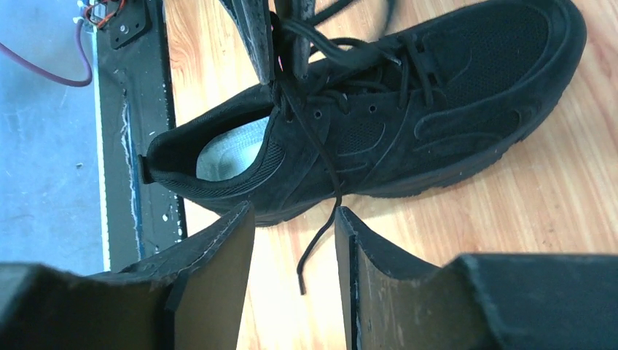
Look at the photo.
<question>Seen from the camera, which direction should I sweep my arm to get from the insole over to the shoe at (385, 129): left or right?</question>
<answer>right</answer>
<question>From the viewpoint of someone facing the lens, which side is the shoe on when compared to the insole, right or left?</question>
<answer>left</answer>
